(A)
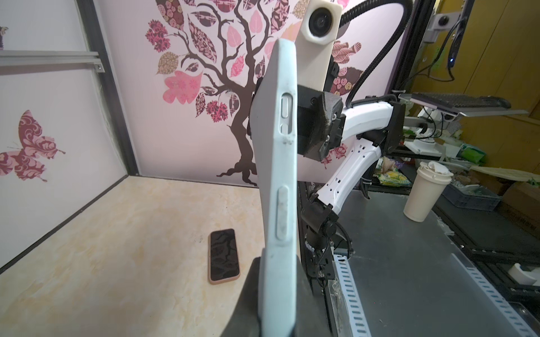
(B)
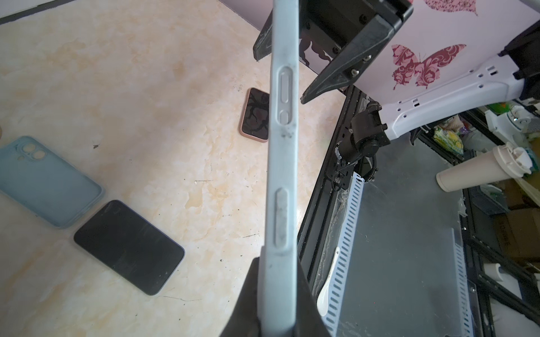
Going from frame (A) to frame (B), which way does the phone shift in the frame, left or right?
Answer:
left
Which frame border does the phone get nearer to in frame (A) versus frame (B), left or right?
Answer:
right
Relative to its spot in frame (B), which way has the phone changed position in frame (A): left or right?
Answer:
right
